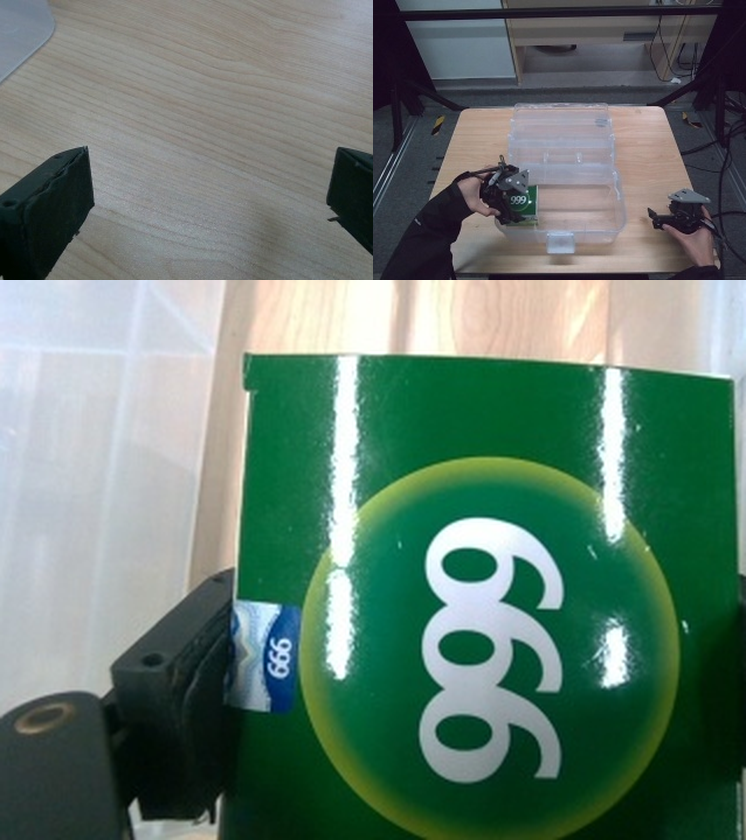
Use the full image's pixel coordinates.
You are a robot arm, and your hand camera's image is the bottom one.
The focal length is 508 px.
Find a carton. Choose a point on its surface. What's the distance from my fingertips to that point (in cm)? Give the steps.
Where the fingertips would meet: at (460, 593), depth ≈ 11.4 cm
Carton: at (483, 605), depth ≈ 7.3 cm
Ahead = object depth - fingertip depth = 7.3 - 11.4 = -4.1 cm
Right of the fingertips ≈ 0.0 cm
Down from the fingertips ≈ -0.1 cm
Straight-line distance = √(ahead² + right² + down²) = √((-4.1)² + 0.0² + (-0.1)²) = 4.1 cm
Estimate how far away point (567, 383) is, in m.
0.07
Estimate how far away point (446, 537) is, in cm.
7.3
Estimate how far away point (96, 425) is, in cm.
23.5
